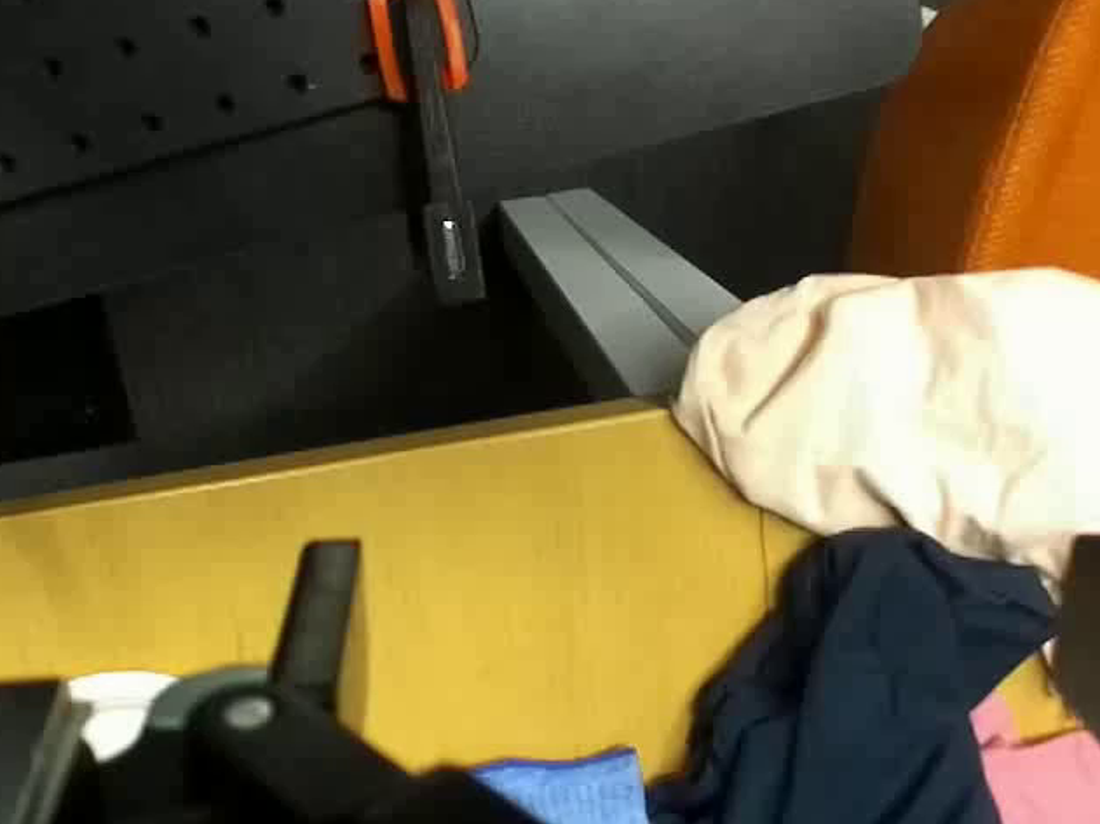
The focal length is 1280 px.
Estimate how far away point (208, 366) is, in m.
1.44
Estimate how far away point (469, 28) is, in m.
0.46
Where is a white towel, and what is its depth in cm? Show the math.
Pixel: (989, 410)
Endpoints: (974, 556), (1044, 270)
Size in pixels = sqrt((1044 - 974)^2 + (556 - 270)^2) = 294 px
Actual size ≈ 15.3 cm
Distance from the camera = focal length * actual size / size in pixels = 1280 * 15.3 / 294 = 66.6 cm
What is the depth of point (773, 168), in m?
1.44
